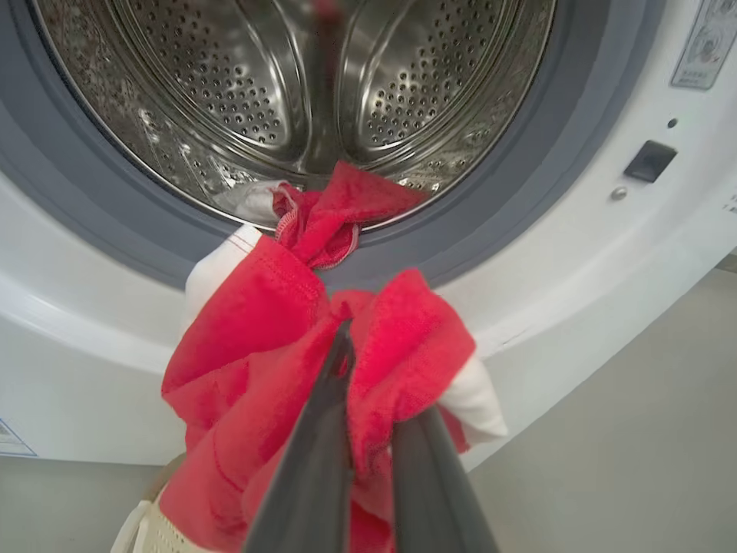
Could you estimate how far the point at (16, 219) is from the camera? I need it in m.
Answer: Along the camera's viewing axis, the point at (16, 219) is 0.213 meters out.
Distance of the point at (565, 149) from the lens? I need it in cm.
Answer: The estimated depth of the point at (565, 149) from the camera is 21.2 centimeters.
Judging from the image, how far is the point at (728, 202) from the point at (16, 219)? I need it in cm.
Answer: Measured point to point, the point at (728, 202) and the point at (16, 219) are 42.8 centimeters apart.
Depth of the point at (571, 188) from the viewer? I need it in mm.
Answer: From where the picture was taken, the point at (571, 188) is about 233 millimeters away.
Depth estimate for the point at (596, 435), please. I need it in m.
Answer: The camera is separated from the point at (596, 435) by 0.669 meters.
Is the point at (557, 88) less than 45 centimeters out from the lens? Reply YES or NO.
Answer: YES
